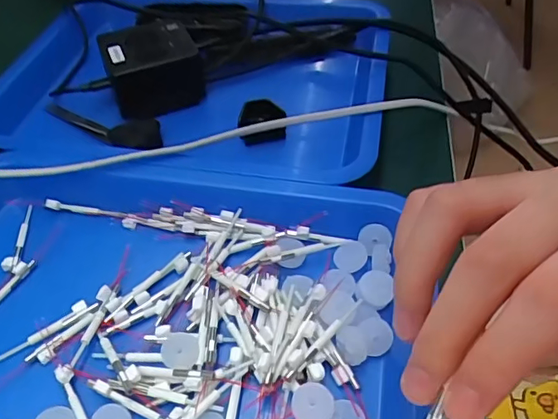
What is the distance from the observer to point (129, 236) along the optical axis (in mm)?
345

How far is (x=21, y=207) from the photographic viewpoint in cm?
36.5

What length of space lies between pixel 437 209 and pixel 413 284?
0.99 inches

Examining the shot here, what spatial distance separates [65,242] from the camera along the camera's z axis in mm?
343

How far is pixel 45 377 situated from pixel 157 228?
12.0cm

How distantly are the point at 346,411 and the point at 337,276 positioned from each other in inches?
3.35

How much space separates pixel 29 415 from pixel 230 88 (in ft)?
1.034

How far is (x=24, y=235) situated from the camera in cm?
34.4

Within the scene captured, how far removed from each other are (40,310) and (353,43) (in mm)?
368

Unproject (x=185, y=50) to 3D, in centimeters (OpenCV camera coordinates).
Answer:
(-7.7, -13.1, 41.6)

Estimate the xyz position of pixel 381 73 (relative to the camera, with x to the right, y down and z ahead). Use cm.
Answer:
(8.8, -11.6, 44.1)

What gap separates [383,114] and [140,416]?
26.9 centimetres

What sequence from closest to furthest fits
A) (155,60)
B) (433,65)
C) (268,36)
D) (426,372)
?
(426,372), (155,60), (268,36), (433,65)

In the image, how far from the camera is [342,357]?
279mm

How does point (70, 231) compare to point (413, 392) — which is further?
point (70, 231)

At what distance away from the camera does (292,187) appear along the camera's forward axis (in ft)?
1.109

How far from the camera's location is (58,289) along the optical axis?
317 millimetres

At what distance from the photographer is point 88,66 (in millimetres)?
494

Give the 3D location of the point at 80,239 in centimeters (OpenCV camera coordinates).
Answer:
(-13.7, 2.1, 34.4)

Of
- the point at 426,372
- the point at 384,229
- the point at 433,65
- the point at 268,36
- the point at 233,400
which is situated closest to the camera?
the point at 426,372

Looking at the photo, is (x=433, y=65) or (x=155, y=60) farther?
(x=433, y=65)

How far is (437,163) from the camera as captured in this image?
47.3 centimetres

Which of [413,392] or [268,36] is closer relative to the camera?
[413,392]
